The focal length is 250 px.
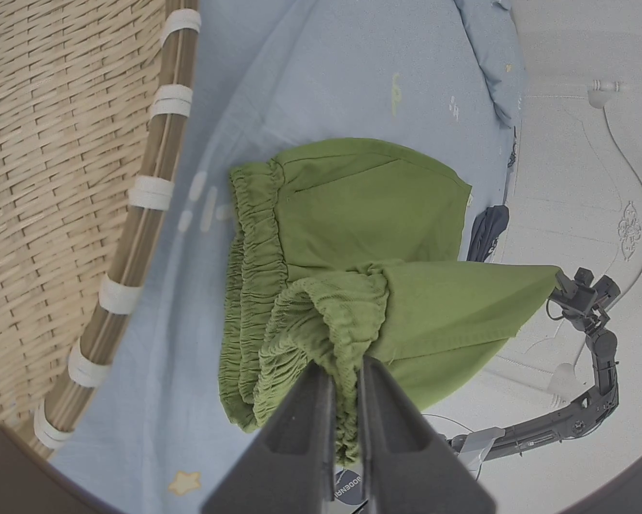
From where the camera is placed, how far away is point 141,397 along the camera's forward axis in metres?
0.133

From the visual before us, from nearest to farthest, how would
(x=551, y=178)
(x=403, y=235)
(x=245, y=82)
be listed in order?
(x=245, y=82) < (x=403, y=235) < (x=551, y=178)

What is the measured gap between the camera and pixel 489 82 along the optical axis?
0.481 meters

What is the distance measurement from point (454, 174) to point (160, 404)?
1.499ft

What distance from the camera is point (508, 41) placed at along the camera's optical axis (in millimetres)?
399

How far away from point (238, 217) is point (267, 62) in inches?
4.10

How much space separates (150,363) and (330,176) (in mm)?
178

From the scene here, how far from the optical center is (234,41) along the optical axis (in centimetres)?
11.5

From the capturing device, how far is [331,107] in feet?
0.596

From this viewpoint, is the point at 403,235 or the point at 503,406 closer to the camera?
the point at 403,235

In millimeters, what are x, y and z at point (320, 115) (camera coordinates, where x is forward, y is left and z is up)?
(177, 2, 110)

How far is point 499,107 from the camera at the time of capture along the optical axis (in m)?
0.556

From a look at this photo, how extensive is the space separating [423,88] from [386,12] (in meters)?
0.113

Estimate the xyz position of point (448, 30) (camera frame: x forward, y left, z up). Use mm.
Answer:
(292, -215, 388)

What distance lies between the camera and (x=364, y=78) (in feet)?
0.645

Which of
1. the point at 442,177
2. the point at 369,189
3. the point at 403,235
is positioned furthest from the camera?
the point at 442,177

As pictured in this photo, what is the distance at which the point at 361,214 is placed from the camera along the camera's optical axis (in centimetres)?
21.1

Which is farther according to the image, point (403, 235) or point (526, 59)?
point (526, 59)

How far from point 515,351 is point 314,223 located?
1053 mm

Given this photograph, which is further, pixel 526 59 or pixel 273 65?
pixel 526 59

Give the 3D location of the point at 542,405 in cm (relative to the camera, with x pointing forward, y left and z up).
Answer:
(67.1, -81.9, -60.0)

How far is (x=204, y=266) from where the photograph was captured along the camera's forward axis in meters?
0.147

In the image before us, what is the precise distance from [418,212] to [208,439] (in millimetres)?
308
